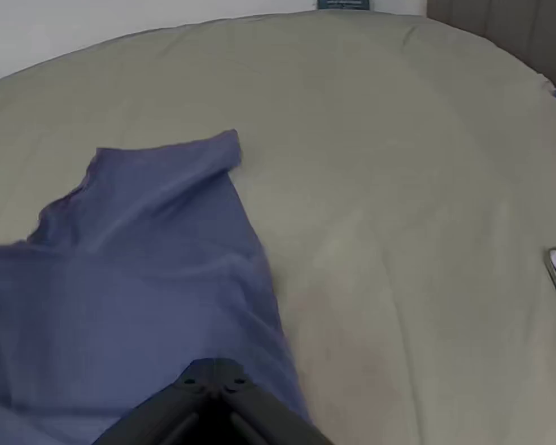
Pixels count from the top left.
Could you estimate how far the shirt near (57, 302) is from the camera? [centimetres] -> roughly 19.8 cm
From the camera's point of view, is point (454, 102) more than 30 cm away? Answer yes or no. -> yes
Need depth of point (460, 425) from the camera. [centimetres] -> roughly 16.5 cm
